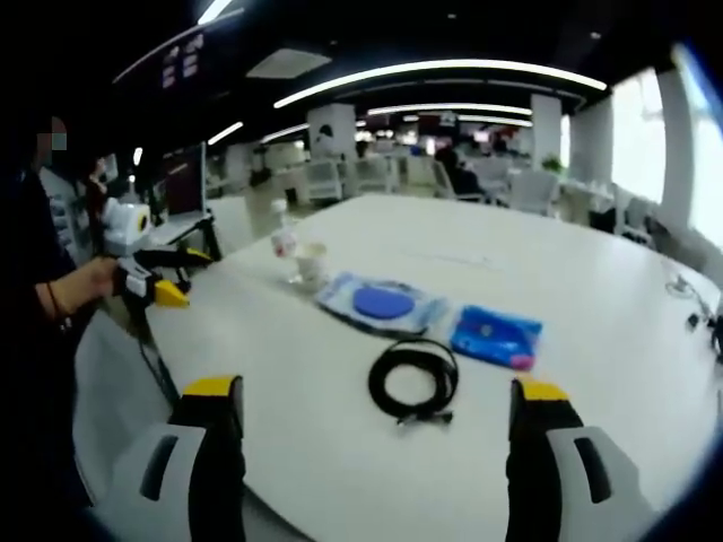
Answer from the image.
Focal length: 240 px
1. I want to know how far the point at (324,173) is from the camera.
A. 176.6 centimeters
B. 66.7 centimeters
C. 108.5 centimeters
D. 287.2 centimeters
D
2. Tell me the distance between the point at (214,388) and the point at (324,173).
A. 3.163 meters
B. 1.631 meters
A
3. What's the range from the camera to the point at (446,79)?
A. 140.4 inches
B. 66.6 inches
A
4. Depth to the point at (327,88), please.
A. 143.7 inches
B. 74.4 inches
A
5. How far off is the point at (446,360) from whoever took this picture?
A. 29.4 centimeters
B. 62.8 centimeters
A
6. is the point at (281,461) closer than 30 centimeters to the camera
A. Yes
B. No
A
